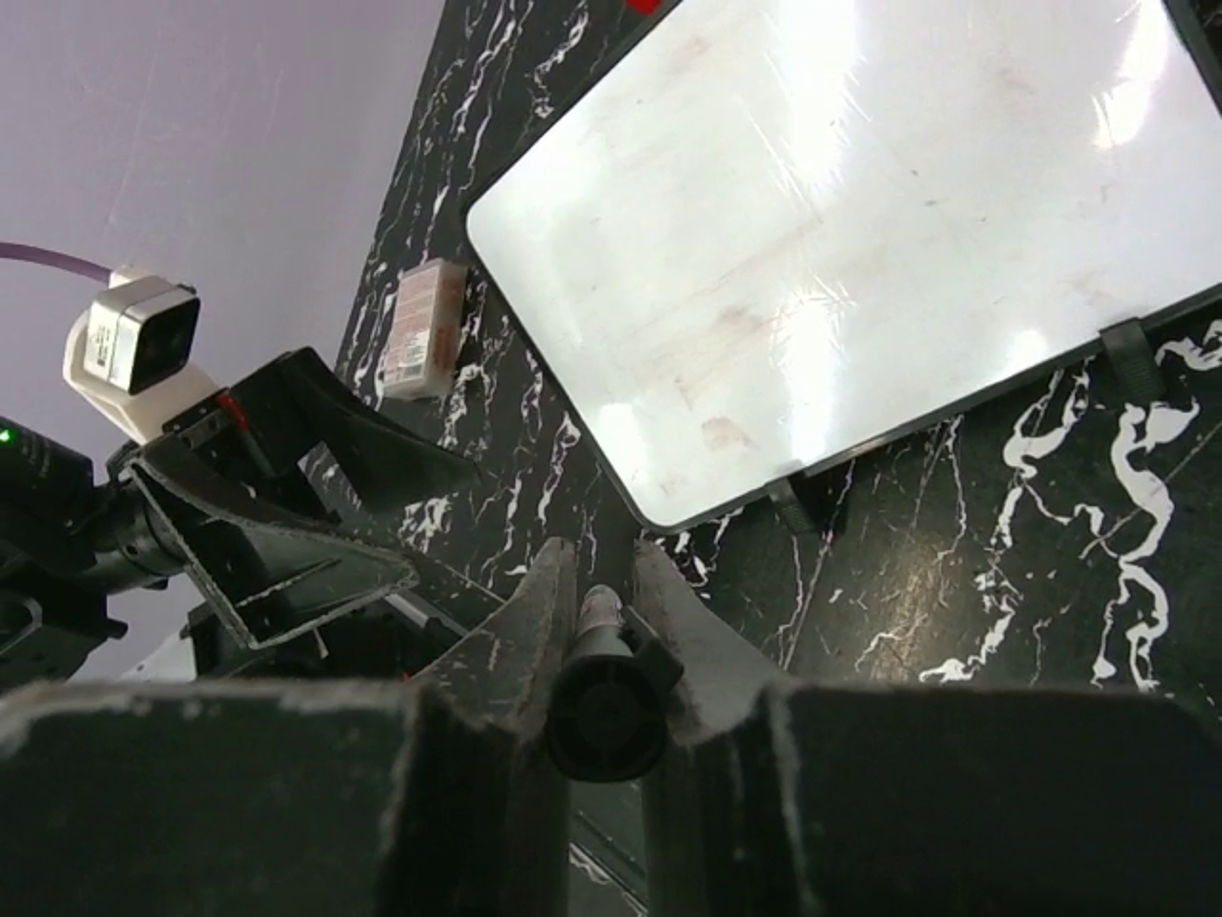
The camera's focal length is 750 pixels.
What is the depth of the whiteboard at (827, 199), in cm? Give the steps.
Real size ~ 29.0 cm
Edge pixels: (530, 339), (1179, 36)
Apparent size = sqrt((1179 - 530)**2 + (339 - 36)**2) = 716 px
Depth = focal length * real size / apparent size = 750 * 29.0 / 716 = 30.4 cm
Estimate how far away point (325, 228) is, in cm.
76.6
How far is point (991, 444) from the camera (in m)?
0.329
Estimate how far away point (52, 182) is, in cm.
61.9
